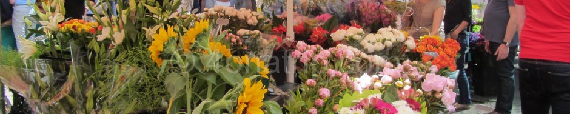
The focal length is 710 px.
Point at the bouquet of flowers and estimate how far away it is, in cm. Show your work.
Pixel: (440, 50)
Edge pixels: (416, 42), (455, 58)
Apparent size = √((455 - 416)² + (58 - 42)²) = 42 px
Physical size ≈ 26.8 cm
Depth = focal length × physical size / apparent size = 710 × 26.8 / 42 = 453.0 cm
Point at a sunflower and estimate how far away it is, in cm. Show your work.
Pixel: (160, 43)
Edge pixels: (152, 60), (168, 26)
Apparent size = √((168 - 152)² + (60 - 26)²) = 38 px
Physical size ≈ 16.8 cm
Depth = focal length × physical size / apparent size = 710 × 16.8 / 38 = 313.9 cm
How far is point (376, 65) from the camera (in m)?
4.121
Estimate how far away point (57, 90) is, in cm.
315.2
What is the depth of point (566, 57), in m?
4.502
